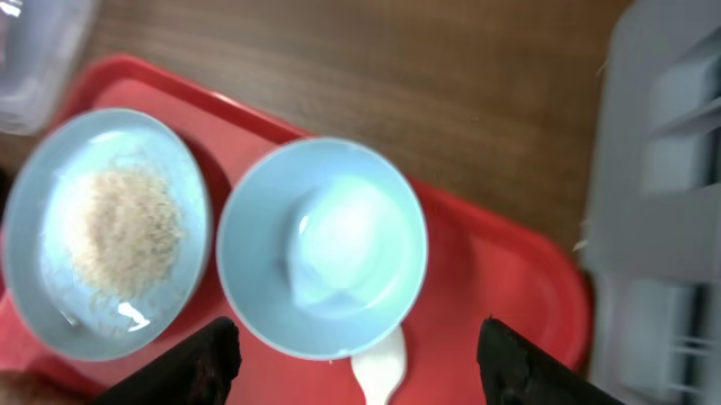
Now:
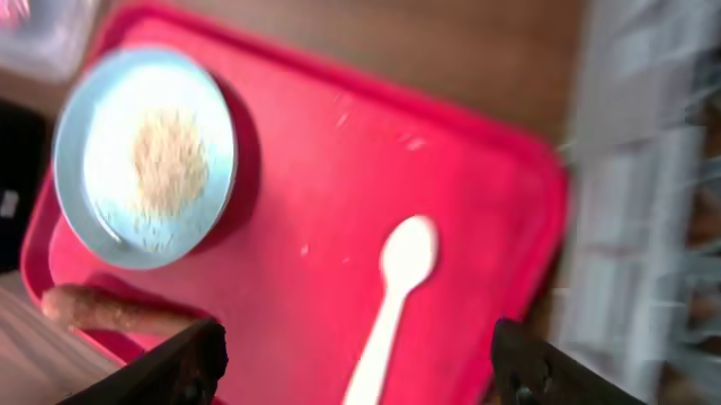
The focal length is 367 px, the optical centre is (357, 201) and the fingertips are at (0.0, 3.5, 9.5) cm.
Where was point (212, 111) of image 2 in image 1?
[186, 182]
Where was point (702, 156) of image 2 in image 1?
out of view
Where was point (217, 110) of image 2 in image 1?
[192, 182]
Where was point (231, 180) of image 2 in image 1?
[203, 260]
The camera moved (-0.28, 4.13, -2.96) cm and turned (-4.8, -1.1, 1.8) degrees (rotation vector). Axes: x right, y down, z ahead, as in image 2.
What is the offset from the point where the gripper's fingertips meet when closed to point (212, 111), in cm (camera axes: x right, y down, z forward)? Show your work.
Same point in image 1: (186, 182)
Lens distortion: small
With the camera's turn undone = (186, 182) rotated by (4.8, 1.1, -1.8) degrees = (192, 157)
Parallax in y = 157 − 111 = 46 px
Pixels from centre = 157 − 201 = -44 px
Depth = (focal length × move down − pixels from centre × move ahead) ÷ parallax = (367 × 4.13 − (-44) × (-2.96)) ÷ 46 = (1515.71 − 130.24) ÷ 46 = 1385.47 ÷ 46 = 30.1 cm
Right of the camera = (x − centre x) × depth ÷ focal length = (212 − 357) × 30.1 ÷ 367 = -11.9 cm
Down from the camera = (y − centre y) × depth ÷ focal length = (111 − 201) × 30.1 ÷ 367 = -7.4 cm
From the fingertips = (right, down, depth) − fingertips = (-11.9, -7.4, 30.1) − (0.0, 3.5, 9.5) = (-11.9, -10.9, 20.6) cm
Between the fingers? no
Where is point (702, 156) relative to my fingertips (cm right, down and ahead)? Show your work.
Same point in image 1: out of view, so can't triangulate
Estimated depth ≈ 21.4 cm
Right of the camera ≈ 20.4 cm
Down from the camera ≈ -2.6 cm
From the fingertips = (right, down, depth) − fingertips = (20.4, -2.6, 21.4) − (0.0, 3.5, 9.5) = (20.4, -6.1, 11.9) cm
Between the fingers? no
